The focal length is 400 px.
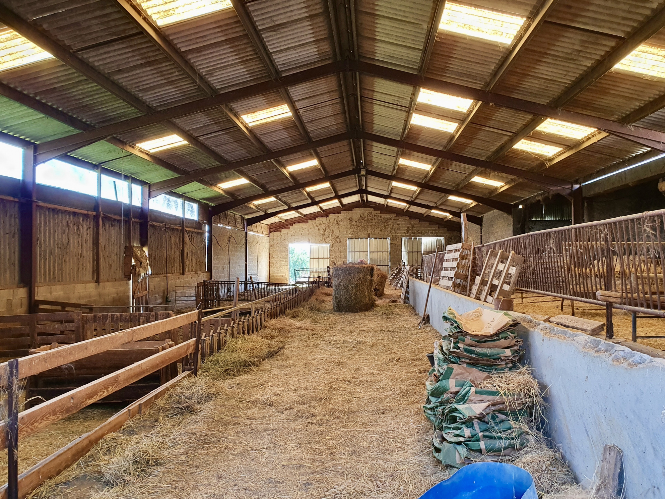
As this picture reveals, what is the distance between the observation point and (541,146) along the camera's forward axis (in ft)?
38.2

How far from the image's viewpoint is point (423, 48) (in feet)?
26.3

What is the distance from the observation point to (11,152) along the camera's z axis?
8.89 m

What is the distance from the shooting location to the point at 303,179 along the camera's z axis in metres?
19.5

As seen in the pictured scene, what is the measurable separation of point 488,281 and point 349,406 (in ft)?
10.4

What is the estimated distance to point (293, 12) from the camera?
23.4ft

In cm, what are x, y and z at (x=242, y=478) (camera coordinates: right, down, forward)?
(-68, 173, 300)

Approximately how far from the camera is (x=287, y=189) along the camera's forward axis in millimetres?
19964

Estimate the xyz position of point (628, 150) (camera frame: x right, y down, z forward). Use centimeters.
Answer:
(783, -262, 1051)

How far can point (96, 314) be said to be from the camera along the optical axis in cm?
705

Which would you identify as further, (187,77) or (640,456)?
(187,77)

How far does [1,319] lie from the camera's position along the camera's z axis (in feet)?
21.8

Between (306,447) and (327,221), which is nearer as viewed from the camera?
(306,447)

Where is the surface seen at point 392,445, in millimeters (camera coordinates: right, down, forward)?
(530, 1722, 3489)

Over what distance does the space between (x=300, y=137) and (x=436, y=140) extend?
4617 millimetres

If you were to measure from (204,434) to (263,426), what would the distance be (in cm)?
56

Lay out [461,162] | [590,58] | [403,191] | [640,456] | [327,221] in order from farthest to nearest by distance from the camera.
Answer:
[327,221]
[403,191]
[461,162]
[590,58]
[640,456]

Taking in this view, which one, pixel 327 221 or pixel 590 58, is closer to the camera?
pixel 590 58

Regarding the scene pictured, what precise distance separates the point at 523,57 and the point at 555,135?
385 cm

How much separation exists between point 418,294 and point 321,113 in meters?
6.50

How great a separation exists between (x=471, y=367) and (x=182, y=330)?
14.4ft

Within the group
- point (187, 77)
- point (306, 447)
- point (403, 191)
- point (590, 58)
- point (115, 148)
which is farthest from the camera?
point (403, 191)

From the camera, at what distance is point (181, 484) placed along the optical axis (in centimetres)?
290
